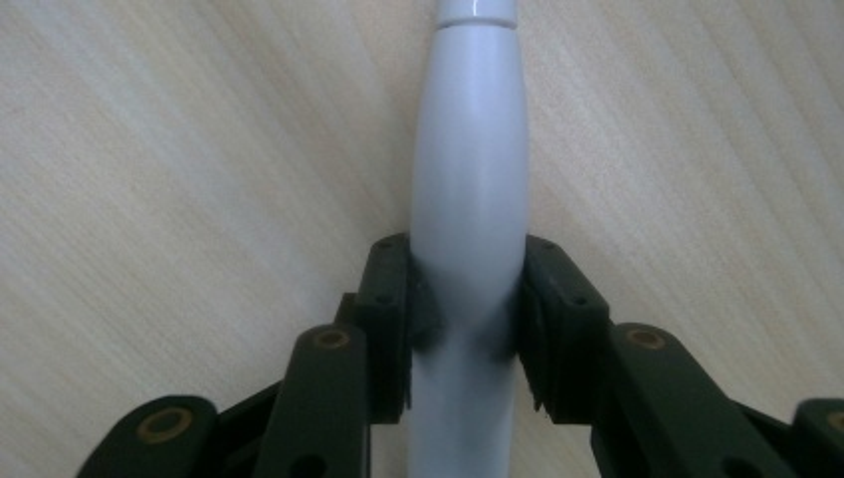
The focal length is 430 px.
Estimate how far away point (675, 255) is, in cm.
11.4
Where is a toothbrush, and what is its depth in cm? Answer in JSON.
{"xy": [470, 164], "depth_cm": 7.8}
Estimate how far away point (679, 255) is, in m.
0.114
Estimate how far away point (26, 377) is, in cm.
12.1
